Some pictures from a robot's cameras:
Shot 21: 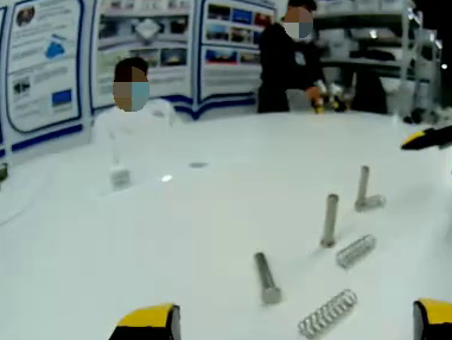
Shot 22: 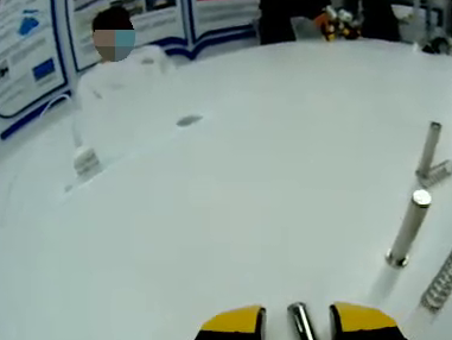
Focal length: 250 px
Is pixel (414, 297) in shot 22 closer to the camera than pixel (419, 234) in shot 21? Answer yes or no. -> yes
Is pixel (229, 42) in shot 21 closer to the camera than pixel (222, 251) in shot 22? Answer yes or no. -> no
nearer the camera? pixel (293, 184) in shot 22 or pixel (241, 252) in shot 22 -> pixel (241, 252) in shot 22
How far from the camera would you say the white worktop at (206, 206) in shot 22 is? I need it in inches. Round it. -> 9 in
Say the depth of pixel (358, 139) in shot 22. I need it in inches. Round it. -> 10 in
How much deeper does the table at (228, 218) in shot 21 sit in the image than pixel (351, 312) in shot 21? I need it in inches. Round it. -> 6 in
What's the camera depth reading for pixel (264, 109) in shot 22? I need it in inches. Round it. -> 15 in
